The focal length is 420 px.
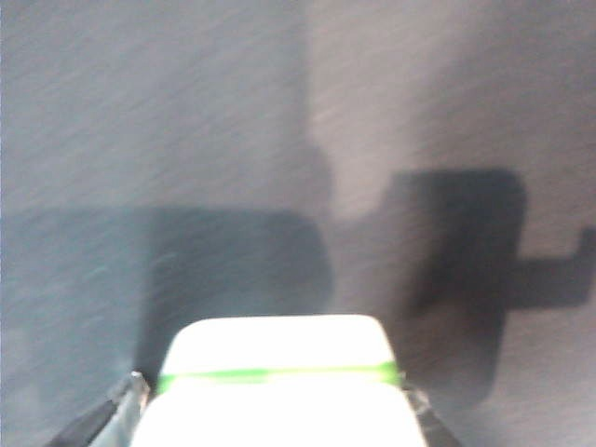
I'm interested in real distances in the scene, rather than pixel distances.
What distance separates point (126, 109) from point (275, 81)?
0.03 meters

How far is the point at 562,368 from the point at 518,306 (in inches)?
0.91

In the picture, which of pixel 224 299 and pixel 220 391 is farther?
pixel 224 299

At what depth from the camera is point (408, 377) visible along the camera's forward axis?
106 millimetres

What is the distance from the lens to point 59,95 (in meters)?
0.08

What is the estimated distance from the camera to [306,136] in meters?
0.08

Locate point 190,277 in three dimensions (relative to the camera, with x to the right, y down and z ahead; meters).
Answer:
(-0.026, 0.012, 0.094)

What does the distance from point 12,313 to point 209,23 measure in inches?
3.02

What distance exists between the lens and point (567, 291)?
0.10 m

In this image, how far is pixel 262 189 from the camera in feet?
0.29

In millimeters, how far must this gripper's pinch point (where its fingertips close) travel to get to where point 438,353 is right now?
43

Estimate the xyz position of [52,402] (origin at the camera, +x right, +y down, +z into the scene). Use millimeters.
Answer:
(-62, 44, 104)

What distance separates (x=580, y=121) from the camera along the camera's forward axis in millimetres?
87

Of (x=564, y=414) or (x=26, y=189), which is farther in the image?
(x=564, y=414)

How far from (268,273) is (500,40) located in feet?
0.22

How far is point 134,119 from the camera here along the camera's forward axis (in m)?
0.08

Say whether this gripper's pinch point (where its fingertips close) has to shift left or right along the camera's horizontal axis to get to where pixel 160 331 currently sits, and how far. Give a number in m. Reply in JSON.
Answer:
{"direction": "left", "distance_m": 0.024}

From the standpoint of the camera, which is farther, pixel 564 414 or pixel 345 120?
pixel 564 414

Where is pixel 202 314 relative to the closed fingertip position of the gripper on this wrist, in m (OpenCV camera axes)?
(-0.015, -0.017, 0.002)

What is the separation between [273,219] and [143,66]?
3.8cm

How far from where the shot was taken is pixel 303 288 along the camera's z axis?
9.6 centimetres

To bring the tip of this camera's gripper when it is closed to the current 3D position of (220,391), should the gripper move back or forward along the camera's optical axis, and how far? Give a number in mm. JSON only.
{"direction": "back", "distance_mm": 20}

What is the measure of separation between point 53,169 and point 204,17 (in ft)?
0.14

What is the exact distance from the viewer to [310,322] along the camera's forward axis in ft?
0.30

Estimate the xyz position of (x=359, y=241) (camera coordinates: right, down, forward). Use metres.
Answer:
(0.012, 0.004, 0.093)
